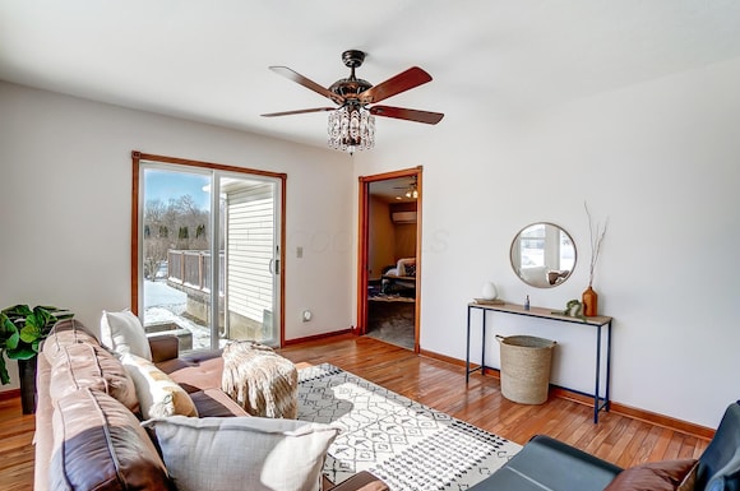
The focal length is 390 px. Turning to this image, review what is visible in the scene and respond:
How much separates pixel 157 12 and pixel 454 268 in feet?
11.0

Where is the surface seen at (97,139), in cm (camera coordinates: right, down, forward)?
(-245, -95, 347)

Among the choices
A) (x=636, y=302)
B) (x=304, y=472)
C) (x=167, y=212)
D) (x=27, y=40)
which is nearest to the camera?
(x=304, y=472)

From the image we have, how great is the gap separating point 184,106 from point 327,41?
1.88 m

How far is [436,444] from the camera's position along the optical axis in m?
2.53

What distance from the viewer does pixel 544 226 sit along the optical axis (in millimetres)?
3522

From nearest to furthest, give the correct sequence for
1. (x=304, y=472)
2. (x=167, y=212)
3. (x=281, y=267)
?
(x=304, y=472) < (x=167, y=212) < (x=281, y=267)

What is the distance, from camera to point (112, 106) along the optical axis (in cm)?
355

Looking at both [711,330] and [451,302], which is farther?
[451,302]

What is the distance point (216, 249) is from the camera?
13.9 ft

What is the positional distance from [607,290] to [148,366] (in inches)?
128

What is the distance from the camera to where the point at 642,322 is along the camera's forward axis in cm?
301

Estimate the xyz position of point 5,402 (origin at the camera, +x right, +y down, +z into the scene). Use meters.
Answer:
(-2.88, 1.24, 3.08)

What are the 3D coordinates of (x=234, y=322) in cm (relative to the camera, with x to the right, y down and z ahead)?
(-156, 88, 449)

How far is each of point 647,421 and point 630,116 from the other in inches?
91.6

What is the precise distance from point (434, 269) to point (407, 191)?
4.32 meters

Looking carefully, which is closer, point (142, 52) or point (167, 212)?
point (142, 52)

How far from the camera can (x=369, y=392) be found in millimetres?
3359

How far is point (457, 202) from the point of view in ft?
13.8

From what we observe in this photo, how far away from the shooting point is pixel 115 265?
358cm

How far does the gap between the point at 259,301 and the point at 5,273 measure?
229 centimetres

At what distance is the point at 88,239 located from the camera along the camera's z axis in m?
3.44

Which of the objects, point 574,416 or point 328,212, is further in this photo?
point 328,212
